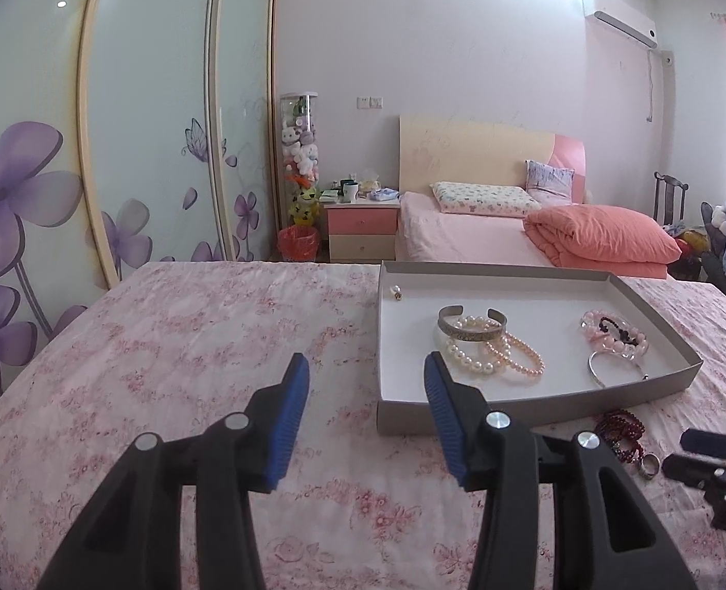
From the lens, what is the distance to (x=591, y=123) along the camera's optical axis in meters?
1.77

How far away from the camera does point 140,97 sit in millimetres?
700

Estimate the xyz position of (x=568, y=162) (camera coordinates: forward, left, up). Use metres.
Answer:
(1.875, -1.558, 0.992)

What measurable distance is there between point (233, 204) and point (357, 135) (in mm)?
1022

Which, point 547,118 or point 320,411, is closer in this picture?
point 320,411

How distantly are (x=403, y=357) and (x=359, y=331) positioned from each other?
55mm

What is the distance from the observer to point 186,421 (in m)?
0.20

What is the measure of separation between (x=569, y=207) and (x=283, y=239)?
1.63 meters

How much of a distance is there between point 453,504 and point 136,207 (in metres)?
1.11

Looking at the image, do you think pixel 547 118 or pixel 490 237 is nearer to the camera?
pixel 490 237

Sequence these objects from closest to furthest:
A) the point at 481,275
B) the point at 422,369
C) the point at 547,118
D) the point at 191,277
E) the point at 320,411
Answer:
the point at 320,411
the point at 422,369
the point at 481,275
the point at 191,277
the point at 547,118

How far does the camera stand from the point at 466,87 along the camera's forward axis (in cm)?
177.0

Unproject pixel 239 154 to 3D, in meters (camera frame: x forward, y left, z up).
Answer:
(1.509, 0.676, 0.757)

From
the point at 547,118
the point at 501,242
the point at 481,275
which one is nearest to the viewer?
the point at 481,275

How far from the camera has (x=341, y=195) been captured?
2004mm

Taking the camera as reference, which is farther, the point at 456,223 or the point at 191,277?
the point at 456,223

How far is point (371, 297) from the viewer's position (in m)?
0.35

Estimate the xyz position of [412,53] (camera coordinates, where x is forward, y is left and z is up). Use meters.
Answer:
(1.680, -0.333, 1.640)

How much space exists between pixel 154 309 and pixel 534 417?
406 millimetres

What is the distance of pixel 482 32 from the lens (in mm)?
1542

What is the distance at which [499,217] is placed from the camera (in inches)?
66.11

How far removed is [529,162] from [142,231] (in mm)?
2269

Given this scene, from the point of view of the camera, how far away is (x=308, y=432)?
19.9 cm
